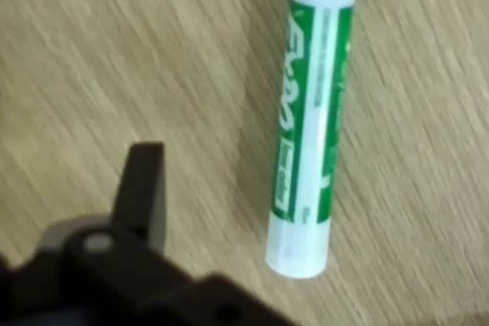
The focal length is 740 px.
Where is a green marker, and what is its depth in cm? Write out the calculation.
Location: (312, 93)
Opposite edges: (284, 58), (347, 66)
Size in pixels = √((347 − 284)² + (66 − 58)²) = 64 px
Real size ≈ 1.6 cm
Distance = focal length × real size ÷ size in pixels = 740 × 1.6 ÷ 64 = 18.5 cm
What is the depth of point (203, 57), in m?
0.200
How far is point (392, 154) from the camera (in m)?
0.212
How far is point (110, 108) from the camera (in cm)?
20.6
